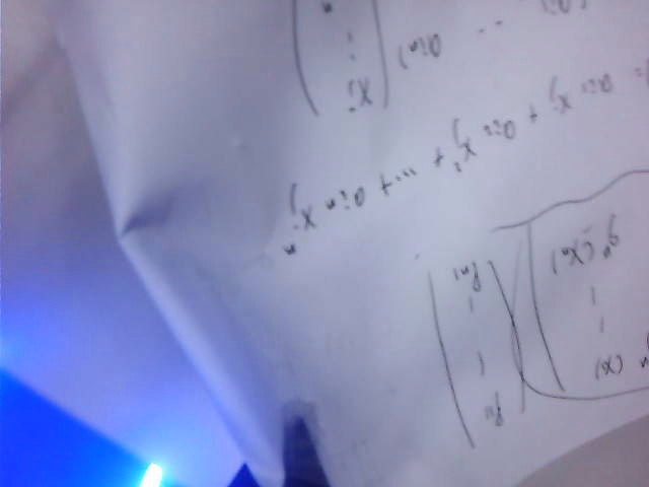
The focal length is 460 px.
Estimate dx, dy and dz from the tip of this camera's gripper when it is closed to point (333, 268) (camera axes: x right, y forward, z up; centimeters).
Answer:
(1.0, 2.5, 3.0)

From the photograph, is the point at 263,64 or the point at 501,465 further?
the point at 501,465

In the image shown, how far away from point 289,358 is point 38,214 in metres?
0.075

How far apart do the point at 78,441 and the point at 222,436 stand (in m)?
0.041

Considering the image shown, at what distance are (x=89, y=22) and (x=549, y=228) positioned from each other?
12.6cm

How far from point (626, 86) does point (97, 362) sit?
6.20 inches

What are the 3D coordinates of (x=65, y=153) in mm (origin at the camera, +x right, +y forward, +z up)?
(-67, 117, 22)

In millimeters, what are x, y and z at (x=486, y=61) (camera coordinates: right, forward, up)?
(39, 116, 45)

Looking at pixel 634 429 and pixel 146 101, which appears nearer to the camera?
pixel 146 101

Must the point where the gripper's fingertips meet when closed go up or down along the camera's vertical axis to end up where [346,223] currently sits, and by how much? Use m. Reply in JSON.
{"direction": "up", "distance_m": 0.042}

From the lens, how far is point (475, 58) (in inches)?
4.57

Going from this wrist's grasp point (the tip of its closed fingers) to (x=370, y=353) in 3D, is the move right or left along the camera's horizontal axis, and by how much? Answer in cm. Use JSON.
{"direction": "right", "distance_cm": 2.0}

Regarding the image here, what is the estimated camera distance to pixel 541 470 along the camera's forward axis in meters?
0.135

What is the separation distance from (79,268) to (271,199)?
0.054 metres

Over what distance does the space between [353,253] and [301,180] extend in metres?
0.023

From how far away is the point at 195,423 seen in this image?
13.0cm

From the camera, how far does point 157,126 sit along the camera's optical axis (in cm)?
11.3

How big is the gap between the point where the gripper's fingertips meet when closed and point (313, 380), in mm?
29

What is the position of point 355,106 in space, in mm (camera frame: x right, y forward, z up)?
(6, 116, 34)

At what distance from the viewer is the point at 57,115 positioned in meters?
0.115

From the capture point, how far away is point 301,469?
80 mm

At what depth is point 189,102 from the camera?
0.113m

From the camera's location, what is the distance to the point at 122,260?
4.80 inches

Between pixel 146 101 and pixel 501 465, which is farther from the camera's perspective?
pixel 501 465

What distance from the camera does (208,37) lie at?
11.1cm
